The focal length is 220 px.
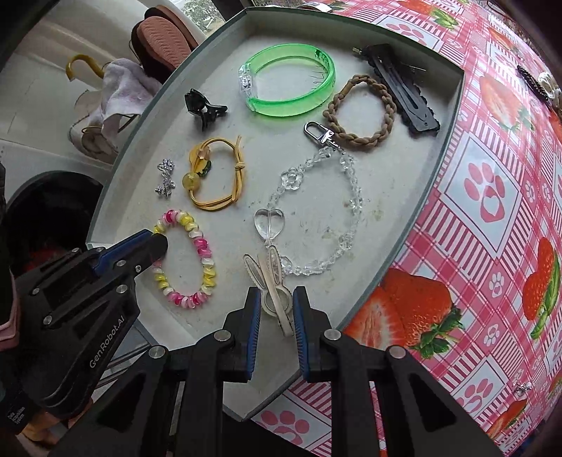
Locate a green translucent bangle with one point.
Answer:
(288, 81)

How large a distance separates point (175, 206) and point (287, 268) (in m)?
0.100

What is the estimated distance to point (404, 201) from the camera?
11.4cm

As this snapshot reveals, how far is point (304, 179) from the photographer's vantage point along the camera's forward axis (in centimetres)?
13.0

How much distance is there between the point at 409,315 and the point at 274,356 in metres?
0.094

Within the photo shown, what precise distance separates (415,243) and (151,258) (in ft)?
0.582

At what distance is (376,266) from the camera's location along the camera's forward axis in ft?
0.384

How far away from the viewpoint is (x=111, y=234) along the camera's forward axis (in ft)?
0.578

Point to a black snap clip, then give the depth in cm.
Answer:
[404, 88], 10.7 cm

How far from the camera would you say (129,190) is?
0.562 feet

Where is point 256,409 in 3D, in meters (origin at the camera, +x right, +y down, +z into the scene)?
(-0.012, 0.106, 0.104)

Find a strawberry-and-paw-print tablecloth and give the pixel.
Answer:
[492, 197]

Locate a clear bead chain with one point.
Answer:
(316, 211)

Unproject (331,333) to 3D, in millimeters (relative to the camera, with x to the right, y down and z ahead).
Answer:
(22, 37, 78)

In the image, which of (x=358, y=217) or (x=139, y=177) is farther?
(x=139, y=177)

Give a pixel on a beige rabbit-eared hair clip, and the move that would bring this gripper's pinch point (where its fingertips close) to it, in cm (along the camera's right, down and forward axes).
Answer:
[272, 285], offset (-0.3, -1.0, -0.4)

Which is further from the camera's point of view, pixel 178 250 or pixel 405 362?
pixel 178 250

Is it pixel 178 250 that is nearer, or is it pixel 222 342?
pixel 222 342

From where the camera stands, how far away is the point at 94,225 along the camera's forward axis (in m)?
0.153

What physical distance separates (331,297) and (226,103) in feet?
0.549

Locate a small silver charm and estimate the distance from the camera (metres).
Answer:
(165, 178), 0.156 metres

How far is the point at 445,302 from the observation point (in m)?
0.105

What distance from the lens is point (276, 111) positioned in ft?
0.427
